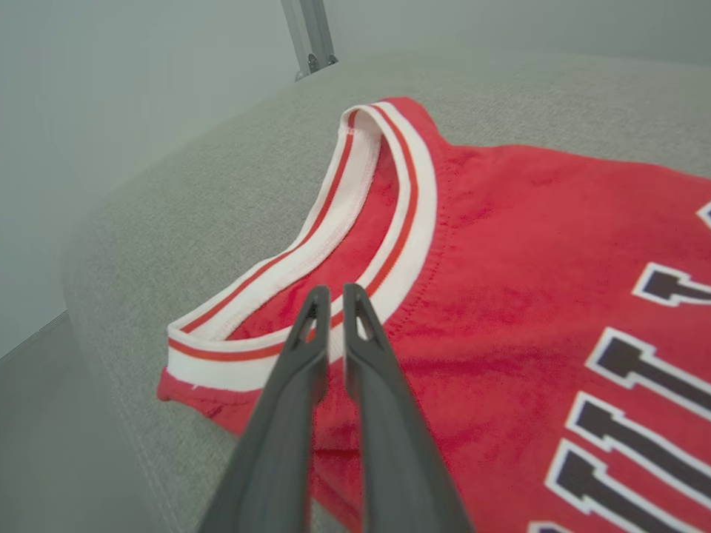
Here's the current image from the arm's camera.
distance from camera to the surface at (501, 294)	12.5 cm
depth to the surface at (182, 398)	13.4 cm
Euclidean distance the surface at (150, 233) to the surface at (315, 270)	18.7 cm
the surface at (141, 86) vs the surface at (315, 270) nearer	the surface at (315, 270)
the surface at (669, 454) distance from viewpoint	9.3 cm
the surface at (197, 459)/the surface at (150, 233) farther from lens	the surface at (150, 233)
